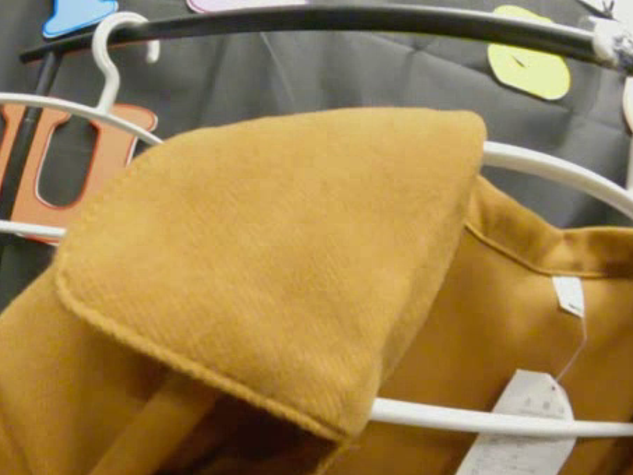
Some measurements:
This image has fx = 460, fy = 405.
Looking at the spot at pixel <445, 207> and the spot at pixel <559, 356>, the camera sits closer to the spot at pixel <445, 207>.
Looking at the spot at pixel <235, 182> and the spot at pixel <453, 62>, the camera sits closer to the spot at pixel <235, 182>.
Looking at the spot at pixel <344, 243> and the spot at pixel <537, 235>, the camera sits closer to the spot at pixel <344, 243>.
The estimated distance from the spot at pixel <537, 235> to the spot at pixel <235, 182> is 11.7 centimeters.
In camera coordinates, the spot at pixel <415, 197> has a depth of 9.3 centimeters.
